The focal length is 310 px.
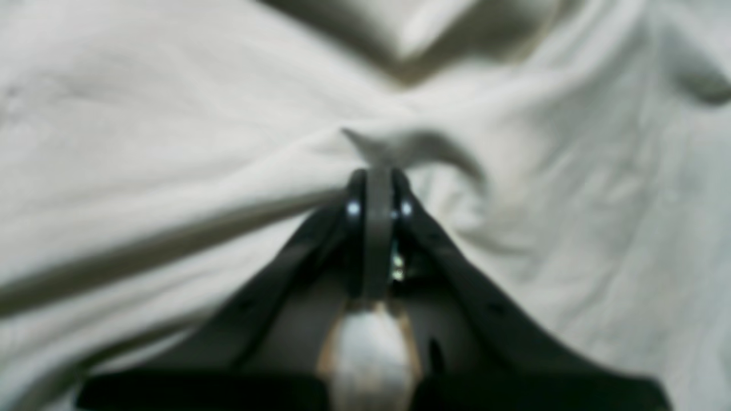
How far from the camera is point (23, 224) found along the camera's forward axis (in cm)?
9.4

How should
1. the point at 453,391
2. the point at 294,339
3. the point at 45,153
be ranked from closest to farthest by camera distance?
the point at 453,391 → the point at 294,339 → the point at 45,153

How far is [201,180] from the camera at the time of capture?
0.342ft

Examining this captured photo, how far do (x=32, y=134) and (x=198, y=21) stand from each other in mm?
62

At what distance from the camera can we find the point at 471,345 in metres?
0.060

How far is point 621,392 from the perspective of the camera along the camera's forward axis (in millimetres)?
40

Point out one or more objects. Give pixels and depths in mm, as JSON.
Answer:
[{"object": "t-shirt", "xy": [172, 142], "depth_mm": 104}]

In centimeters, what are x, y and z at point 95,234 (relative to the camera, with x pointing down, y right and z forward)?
(0.8, -8.8, 9.8)

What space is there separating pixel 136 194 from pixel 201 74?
0.150 ft

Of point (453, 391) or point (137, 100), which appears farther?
point (137, 100)

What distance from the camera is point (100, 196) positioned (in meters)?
0.099

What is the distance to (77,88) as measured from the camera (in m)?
0.099

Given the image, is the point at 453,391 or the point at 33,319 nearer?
the point at 453,391

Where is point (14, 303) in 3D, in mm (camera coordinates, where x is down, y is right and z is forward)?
(31, -115, 97)

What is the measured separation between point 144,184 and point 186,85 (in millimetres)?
36

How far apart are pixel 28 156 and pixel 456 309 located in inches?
5.23

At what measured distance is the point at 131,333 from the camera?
0.101 metres

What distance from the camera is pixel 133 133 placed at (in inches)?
4.02
